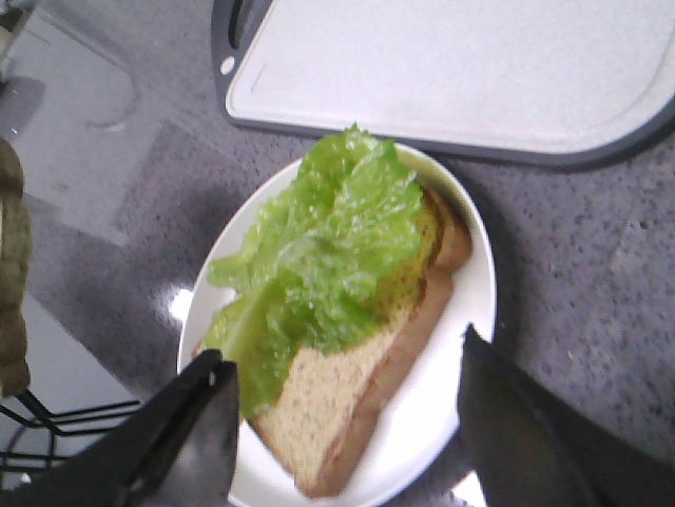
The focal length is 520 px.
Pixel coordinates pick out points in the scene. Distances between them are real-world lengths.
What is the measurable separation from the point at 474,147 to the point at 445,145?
0.051 ft

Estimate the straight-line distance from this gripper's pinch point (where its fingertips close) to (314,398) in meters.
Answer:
0.112

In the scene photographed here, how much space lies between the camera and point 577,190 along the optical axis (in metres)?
0.210

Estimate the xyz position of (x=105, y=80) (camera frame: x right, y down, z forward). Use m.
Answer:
(-0.258, -0.181, 0.592)

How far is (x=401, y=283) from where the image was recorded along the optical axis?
0.707 feet

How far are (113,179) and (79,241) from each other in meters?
0.064

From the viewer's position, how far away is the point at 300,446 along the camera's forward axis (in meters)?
0.219

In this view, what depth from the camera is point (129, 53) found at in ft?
1.905

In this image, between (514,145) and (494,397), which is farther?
(514,145)

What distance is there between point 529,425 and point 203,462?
0.183 feet

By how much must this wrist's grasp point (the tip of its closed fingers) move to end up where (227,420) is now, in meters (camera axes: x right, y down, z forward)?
(-0.025, 0.005, -0.010)

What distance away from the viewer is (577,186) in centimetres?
21.1

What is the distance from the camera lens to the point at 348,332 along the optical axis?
8.49 inches

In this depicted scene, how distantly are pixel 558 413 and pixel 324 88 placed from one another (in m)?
0.279

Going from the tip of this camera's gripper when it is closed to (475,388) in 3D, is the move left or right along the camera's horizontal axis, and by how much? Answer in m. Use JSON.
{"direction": "right", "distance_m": 0.025}

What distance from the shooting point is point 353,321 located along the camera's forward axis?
0.211 metres

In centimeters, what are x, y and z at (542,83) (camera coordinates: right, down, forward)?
(9.2, -6.9, 23.0)

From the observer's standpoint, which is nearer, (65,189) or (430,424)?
(430,424)

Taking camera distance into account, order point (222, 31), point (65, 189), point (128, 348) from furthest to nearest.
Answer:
1. point (65, 189)
2. point (222, 31)
3. point (128, 348)

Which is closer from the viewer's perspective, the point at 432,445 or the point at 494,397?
the point at 494,397

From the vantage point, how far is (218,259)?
278 millimetres

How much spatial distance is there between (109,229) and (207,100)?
139 mm

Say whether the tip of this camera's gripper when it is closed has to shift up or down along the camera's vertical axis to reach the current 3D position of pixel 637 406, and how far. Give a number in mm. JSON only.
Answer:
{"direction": "down", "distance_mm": 22}

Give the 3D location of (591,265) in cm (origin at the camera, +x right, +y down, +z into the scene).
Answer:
(9.6, 0.9, 19.7)

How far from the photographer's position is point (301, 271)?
0.222m

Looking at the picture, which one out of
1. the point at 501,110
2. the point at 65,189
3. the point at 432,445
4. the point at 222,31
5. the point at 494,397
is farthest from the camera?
the point at 65,189

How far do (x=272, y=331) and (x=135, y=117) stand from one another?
35.4 cm
